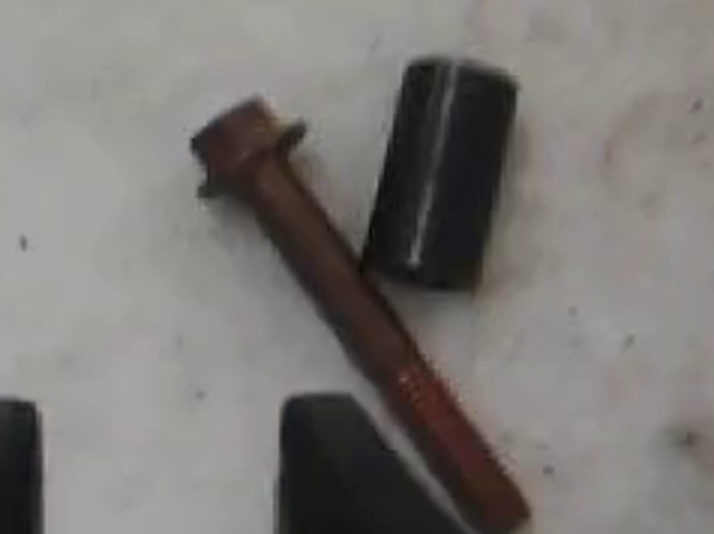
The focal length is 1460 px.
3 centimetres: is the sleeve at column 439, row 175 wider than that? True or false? False.
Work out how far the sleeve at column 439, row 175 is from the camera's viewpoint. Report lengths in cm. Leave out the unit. 22.0
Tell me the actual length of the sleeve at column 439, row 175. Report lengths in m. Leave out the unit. 0.035
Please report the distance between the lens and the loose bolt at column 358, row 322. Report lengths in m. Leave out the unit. 0.220
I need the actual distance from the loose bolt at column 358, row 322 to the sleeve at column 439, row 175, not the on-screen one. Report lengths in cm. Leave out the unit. 2.5
